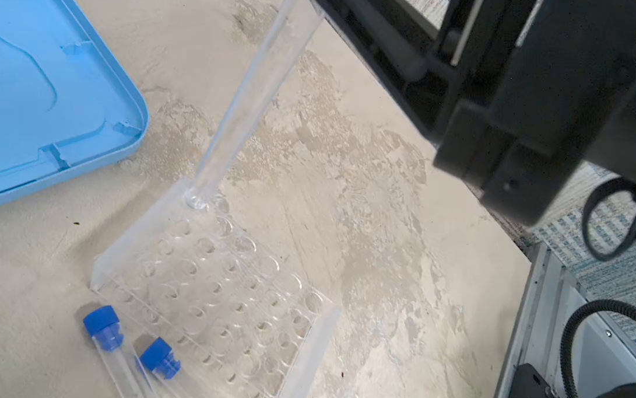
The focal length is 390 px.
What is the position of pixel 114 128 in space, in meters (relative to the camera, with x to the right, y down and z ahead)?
(-0.142, -0.044, 0.276)

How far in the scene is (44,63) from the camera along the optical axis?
0.272m

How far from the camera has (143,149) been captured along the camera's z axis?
11.26 inches

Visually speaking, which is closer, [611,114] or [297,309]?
[611,114]

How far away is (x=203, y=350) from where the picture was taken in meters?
0.234

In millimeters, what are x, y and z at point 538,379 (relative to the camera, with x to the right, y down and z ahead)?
(219, 168, 377)

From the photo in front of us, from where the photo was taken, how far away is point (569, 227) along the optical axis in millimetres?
516

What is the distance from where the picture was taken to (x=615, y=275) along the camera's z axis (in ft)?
1.669

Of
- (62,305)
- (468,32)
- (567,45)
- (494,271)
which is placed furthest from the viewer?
(494,271)

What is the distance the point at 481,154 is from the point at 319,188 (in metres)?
0.267

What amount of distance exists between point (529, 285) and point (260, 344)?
366 millimetres

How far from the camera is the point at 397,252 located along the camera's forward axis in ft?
1.227

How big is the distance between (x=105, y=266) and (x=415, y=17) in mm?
205

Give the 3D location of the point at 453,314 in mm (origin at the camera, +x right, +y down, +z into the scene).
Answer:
(130, 105, 372)

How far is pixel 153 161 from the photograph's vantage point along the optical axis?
285 mm

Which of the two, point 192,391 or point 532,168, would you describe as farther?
point 192,391

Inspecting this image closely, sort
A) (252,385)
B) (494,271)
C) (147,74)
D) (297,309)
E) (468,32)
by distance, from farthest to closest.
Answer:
(494,271) → (147,74) → (297,309) → (252,385) → (468,32)

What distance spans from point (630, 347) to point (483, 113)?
60.7 centimetres

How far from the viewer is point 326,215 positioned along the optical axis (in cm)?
34.9

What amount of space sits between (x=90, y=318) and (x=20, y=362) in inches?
1.39

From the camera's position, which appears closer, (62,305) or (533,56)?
(533,56)

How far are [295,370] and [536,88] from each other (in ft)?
0.739

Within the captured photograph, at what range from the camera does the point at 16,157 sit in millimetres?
231
